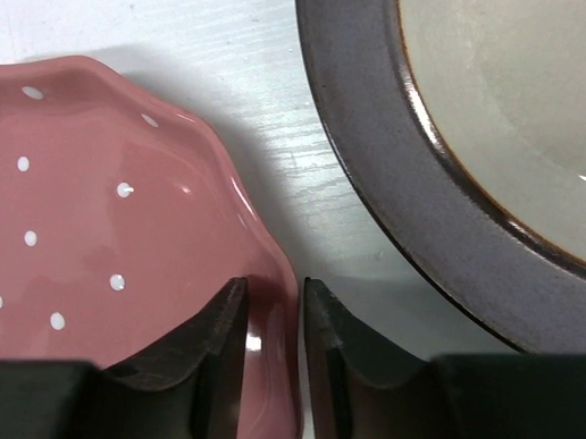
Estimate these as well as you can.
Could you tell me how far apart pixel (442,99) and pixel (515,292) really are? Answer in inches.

2.2in

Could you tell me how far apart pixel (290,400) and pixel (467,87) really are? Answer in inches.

4.3in

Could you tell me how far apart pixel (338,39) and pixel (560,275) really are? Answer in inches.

3.3in

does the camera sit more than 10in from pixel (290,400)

No

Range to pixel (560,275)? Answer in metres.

0.115m

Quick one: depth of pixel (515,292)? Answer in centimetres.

11.3cm

